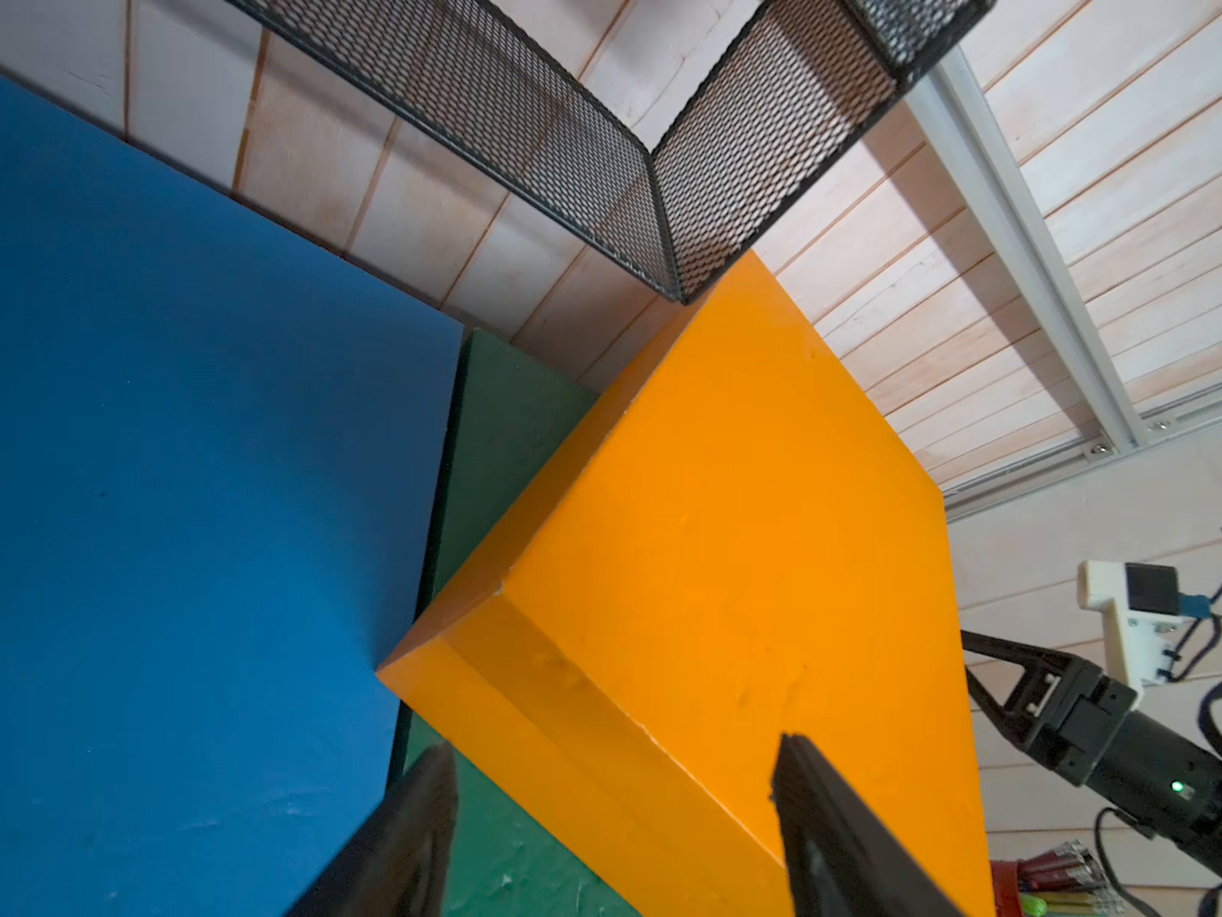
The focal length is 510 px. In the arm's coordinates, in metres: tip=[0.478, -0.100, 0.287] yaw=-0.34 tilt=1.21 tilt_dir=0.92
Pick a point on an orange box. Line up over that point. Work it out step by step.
Orange box: pixel (703, 597)
Where the gripper would land: (361, 814)
Gap right in the image ≈ 0.063 m
Gap up in the image ≈ 0.057 m
Image right, in the arm's axes = (cos(yaw), sin(yaw)) = (cos(-0.34), sin(-0.34)) = (0.943, -0.333)
Image up, in the arm's axes = (-sin(yaw), cos(yaw)) = (0.333, 0.943)
Move = gap right × image right + gap up × image up = 0.063 × (0.943, -0.333) + 0.057 × (0.333, 0.943) = (0.078, 0.033) m
Target = tip + move = (0.478, -0.100) + (0.078, 0.033) = (0.556, -0.067) m
Length of the move = √(0.078² + 0.033²) = 0.085 m
Lined up to begin with (within 0.02 m)? 0.085 ≥ 0.02, so no
